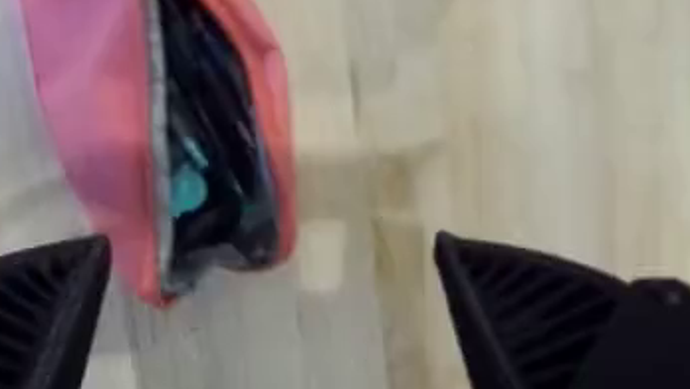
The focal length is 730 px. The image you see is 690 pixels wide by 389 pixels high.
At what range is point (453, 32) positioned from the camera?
0.393m

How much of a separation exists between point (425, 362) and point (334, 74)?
16.7 centimetres

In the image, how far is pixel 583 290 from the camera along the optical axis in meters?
0.160

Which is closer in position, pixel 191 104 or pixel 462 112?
pixel 191 104

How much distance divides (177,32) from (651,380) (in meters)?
0.244

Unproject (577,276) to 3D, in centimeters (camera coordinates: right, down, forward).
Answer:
(5.0, 1.8, 16.3)

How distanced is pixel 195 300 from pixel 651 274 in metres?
0.261

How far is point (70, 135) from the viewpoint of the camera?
1.001 ft

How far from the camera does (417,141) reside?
1.299 feet

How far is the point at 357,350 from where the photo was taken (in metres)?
0.402

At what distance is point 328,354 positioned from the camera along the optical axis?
39.8 cm

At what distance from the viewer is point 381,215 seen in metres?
0.396

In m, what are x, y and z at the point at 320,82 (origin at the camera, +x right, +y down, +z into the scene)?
(-0.014, -0.059, 0.379)

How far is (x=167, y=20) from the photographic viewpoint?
1.003 ft

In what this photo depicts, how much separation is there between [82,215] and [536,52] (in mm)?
256

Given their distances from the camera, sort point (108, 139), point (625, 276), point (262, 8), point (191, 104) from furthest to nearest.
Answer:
point (625, 276) > point (262, 8) > point (191, 104) > point (108, 139)

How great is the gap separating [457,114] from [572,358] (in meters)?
0.267

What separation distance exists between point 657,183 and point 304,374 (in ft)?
0.743

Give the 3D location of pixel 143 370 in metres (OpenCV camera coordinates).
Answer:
(-0.107, 0.093, 0.375)

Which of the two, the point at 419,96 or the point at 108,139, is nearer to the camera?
the point at 108,139

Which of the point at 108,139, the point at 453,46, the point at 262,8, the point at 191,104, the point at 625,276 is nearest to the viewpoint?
the point at 108,139

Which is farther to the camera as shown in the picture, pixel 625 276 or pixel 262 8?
pixel 625 276

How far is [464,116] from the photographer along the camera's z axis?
0.401 metres
